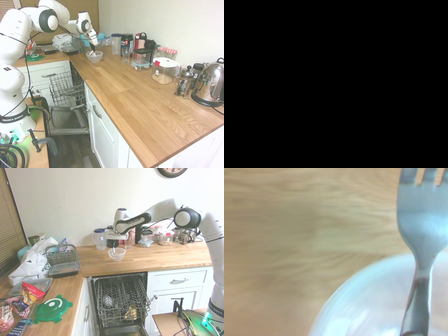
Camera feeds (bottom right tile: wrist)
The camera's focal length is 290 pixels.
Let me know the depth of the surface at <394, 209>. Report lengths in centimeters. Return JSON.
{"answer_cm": 27.1}
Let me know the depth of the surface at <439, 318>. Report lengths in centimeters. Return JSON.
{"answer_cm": 25.4}
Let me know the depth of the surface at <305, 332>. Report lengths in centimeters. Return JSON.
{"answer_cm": 25.4}
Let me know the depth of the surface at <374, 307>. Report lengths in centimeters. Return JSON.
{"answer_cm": 25.7}
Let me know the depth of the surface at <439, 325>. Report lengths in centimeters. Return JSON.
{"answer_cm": 25.3}
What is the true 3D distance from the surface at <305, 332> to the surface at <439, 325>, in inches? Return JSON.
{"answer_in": 4.5}
